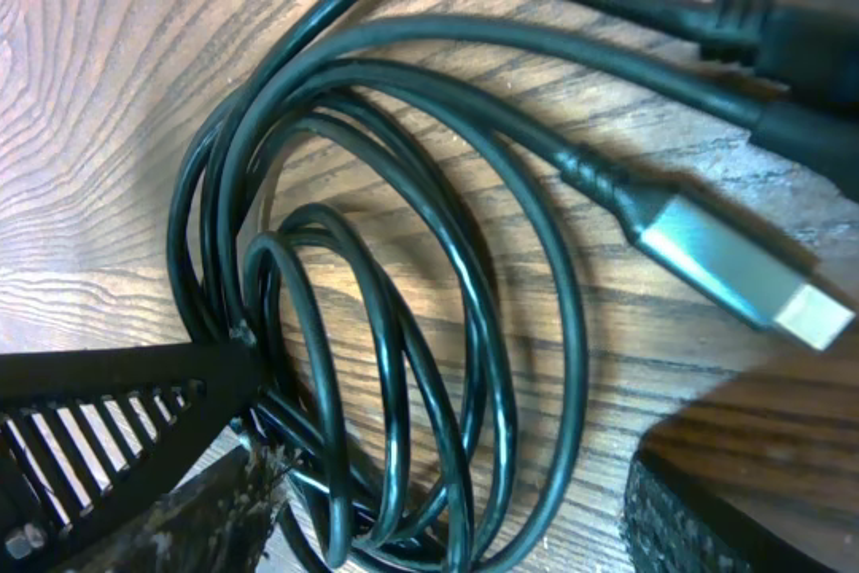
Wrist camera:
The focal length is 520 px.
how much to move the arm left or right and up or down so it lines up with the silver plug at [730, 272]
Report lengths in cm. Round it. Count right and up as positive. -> [+4, +4]
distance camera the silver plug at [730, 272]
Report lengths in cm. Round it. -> 7
